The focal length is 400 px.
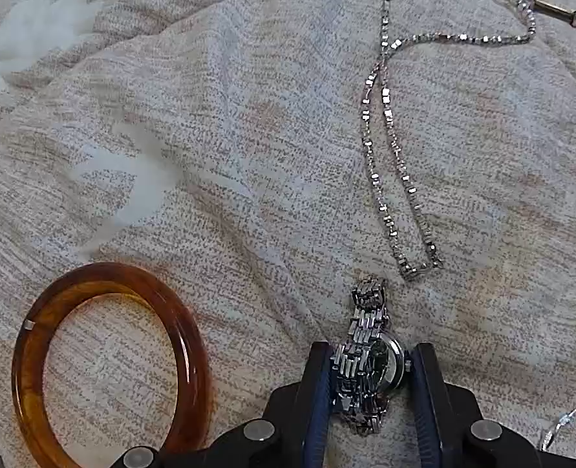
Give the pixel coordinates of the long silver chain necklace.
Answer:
(388, 116)

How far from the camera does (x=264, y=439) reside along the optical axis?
7.4 centimetres

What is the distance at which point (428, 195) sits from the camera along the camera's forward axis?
11.2 cm

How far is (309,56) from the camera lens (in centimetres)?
13.3

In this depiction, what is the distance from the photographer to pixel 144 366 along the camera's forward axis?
0.354 feet

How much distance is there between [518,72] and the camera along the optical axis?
0.401ft

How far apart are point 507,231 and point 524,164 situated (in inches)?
1.01

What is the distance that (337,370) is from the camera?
0.328 ft

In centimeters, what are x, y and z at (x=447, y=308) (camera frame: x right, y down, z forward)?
(4.2, 2.0, 9.9)

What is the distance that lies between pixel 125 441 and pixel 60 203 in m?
0.082

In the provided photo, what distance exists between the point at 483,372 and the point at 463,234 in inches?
1.56

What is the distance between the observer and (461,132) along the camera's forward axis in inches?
4.62

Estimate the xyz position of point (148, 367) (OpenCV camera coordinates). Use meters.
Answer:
(-0.042, 0.038, 0.108)

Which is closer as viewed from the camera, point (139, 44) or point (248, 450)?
point (248, 450)

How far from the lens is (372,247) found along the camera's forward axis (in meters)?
0.108

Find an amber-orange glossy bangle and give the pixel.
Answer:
(105,369)

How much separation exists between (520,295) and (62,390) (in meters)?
0.146

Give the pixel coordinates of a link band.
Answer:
[370,369]

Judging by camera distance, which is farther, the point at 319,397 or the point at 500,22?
the point at 500,22
